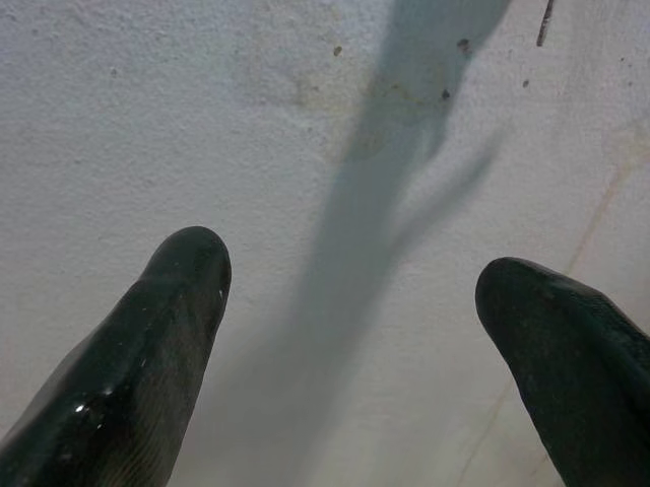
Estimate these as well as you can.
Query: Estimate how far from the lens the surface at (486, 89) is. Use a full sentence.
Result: The z-distance from the camera to the surface at (486, 89) is 22.3 centimetres.
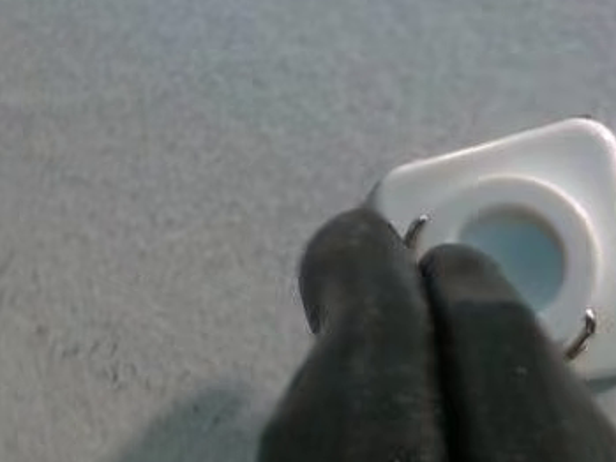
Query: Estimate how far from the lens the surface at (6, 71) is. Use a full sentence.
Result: The z-distance from the camera to the surface at (6, 71) is 18.4 centimetres.
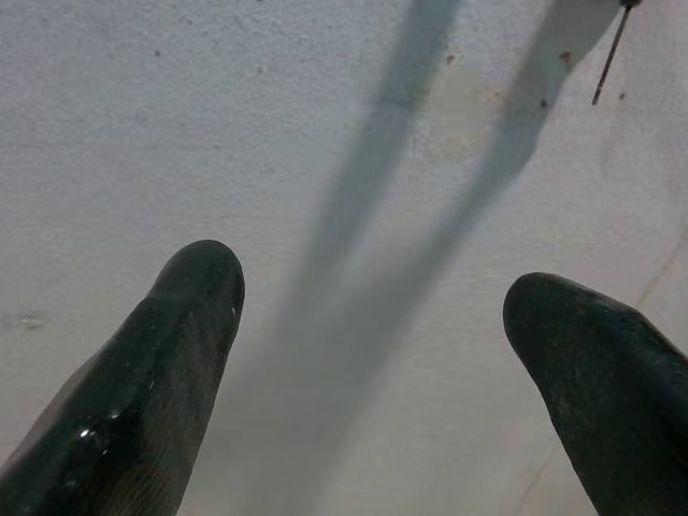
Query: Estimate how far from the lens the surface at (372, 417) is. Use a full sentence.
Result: The z-distance from the camera to the surface at (372, 417) is 36.5 centimetres.
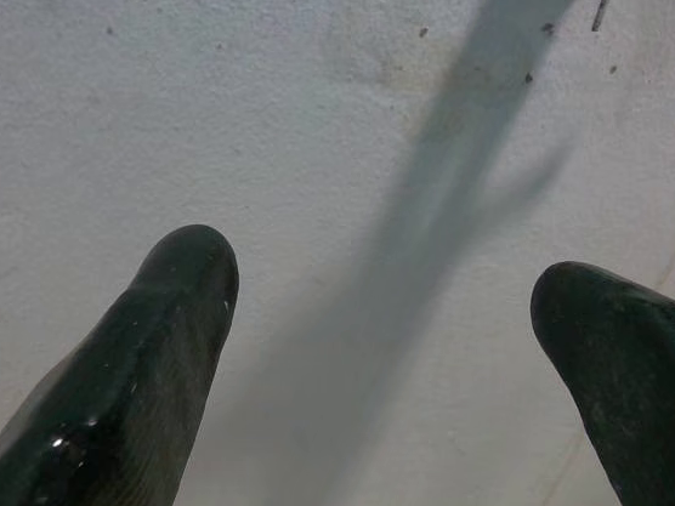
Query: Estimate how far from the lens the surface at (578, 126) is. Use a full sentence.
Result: The z-distance from the camera to the surface at (578, 126) is 27.2 centimetres.
